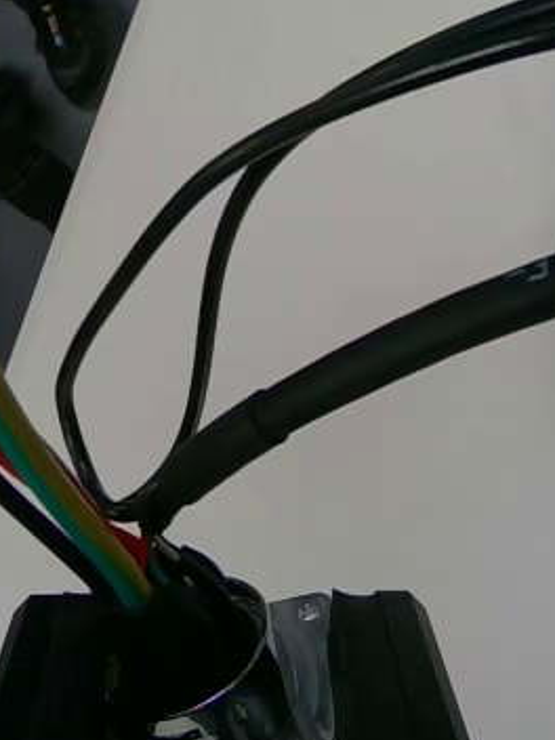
So how far is point (x=137, y=352) from point (x=314, y=190) in centimetres? A rough figure will do. Say it as you would aloud. Ten centimetres
distance camera point (x=137, y=352)
Measure in centimetres. A rough figure will do. Say it as you would aloud. Thirty-four centimetres
How far back from the lens is point (x=314, y=190) in centimetres? A rough figure will do. Say it as you would aloud. Thirty-three centimetres
Tell me the distance between point (x=530, y=492) and point (x=474, y=400). Measure in centimetres. A rough figure will do. Say it as you would aloud. Three centimetres
What's the camera's distance to point (x=377, y=133) in centimetres? A rough figure will do. Say it as you would aloud. Thirty-two centimetres
From where this photo was taken, how far away is point (x=400, y=429) in centimetres? A rough figure will do. Say it as you would aloud. Thirty centimetres
What's the z-distance of point (x=190, y=379) from the camera in centimetres? A rough figure will do. Say it as you would aloud. Thirty-three centimetres
